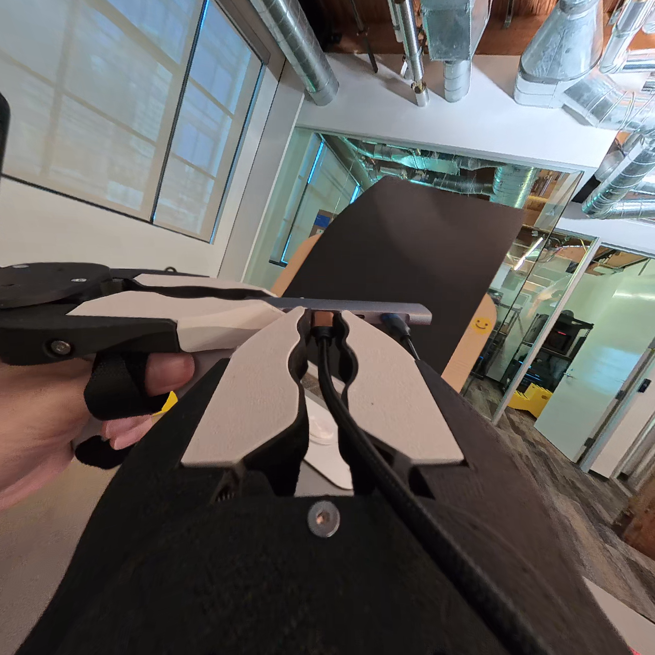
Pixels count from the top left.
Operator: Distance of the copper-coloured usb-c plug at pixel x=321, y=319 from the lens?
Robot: About 0.134m
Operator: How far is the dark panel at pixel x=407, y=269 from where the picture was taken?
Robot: About 0.438m
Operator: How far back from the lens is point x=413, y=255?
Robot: About 0.448m
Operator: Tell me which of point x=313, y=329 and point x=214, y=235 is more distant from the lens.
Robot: Point x=214, y=235
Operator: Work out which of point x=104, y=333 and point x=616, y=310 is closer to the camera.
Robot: Point x=104, y=333
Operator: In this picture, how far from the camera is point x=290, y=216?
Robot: About 4.401m
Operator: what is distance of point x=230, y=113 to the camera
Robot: About 2.968m
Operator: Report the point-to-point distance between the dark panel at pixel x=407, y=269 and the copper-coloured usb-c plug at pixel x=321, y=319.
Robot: About 0.343m
